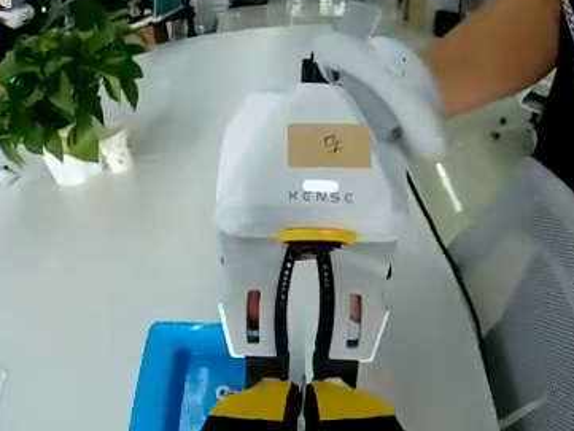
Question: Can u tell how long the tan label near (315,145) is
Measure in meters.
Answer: 0.026m

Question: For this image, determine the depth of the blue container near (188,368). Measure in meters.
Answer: 0.306m

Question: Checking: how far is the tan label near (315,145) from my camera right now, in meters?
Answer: 0.101m

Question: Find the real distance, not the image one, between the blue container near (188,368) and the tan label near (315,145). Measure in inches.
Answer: 11.3in

